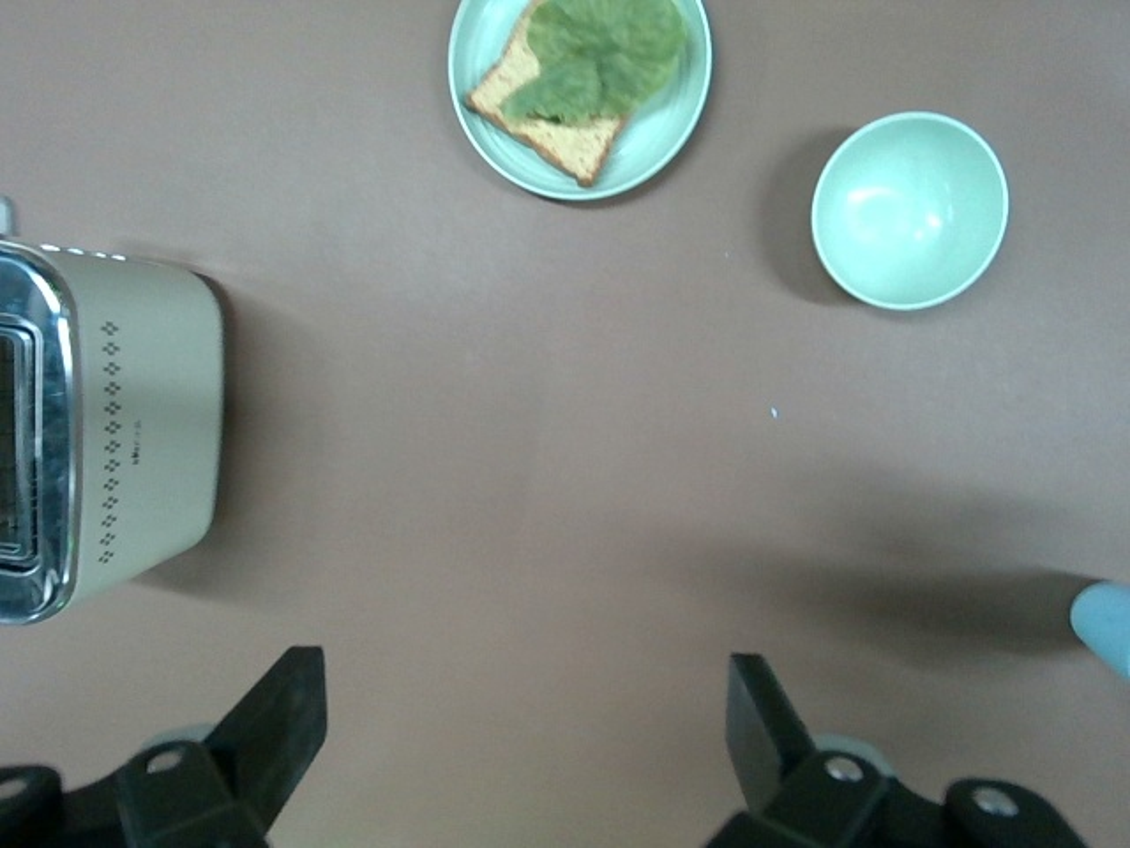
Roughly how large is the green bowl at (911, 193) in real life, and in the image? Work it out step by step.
Physical size ≈ 13.5 cm
Edges: (910, 113), (910, 308)
Size in the image = 308 − 113 = 195 px
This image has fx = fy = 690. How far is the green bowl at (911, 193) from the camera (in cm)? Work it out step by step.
Distance from the camera = focal length × physical size ÷ size in the image = 690 × 13.5 ÷ 195 = 47.8 cm
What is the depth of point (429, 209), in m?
0.561
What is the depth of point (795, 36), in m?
0.520
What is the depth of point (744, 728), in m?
0.135
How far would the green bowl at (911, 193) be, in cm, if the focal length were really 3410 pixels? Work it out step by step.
Distance from the camera = focal length × physical size ÷ size in the image = 3410 × 13.5 ÷ 195 = 236.1 cm
